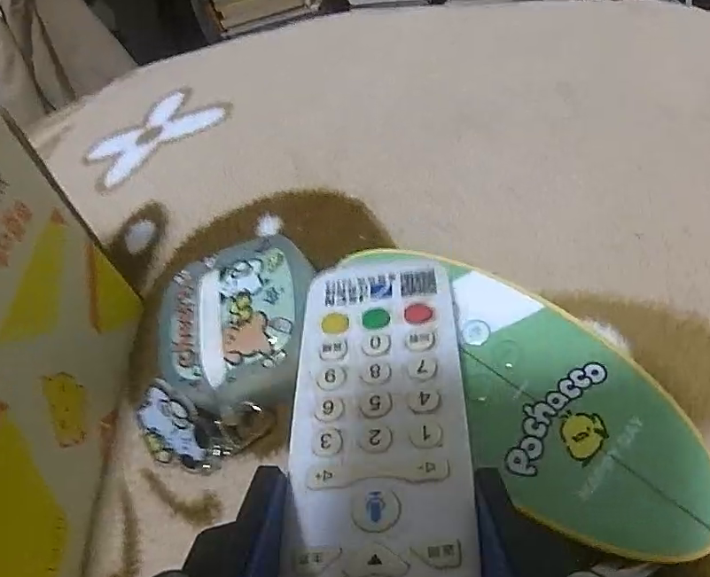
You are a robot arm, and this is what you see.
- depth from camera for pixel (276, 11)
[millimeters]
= 925
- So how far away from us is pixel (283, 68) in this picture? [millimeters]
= 317
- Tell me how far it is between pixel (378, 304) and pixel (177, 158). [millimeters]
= 185
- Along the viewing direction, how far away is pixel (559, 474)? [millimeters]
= 126
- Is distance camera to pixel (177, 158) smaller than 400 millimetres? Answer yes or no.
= yes
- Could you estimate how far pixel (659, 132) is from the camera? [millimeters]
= 197
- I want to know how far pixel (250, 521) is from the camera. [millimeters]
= 94
